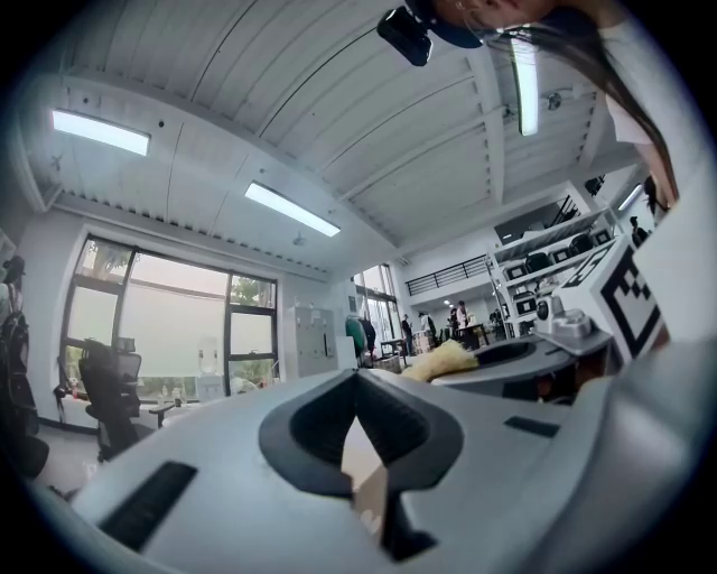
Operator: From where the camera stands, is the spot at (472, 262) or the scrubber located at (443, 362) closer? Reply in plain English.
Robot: The scrubber located at (443, 362) is closer.
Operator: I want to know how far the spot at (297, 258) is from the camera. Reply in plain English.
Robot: Estimated at 339 centimetres.
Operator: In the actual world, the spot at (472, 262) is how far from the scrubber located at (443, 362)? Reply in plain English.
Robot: My estimate is 535 centimetres.
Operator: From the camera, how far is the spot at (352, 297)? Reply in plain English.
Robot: Around 461 centimetres.
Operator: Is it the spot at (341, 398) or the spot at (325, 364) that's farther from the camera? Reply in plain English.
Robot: The spot at (325, 364) is further away.
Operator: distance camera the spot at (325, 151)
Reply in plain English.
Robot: Estimated at 144 centimetres.
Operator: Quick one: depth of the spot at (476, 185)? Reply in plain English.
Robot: Close to 202 centimetres.
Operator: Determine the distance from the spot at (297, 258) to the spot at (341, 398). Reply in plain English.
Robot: My estimate is 357 centimetres.
